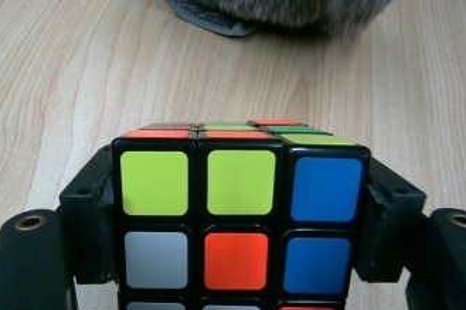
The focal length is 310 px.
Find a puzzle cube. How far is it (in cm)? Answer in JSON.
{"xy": [238, 234], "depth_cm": 7.8}
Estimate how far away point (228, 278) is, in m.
0.080
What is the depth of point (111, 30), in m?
0.198
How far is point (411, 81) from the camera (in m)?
0.174
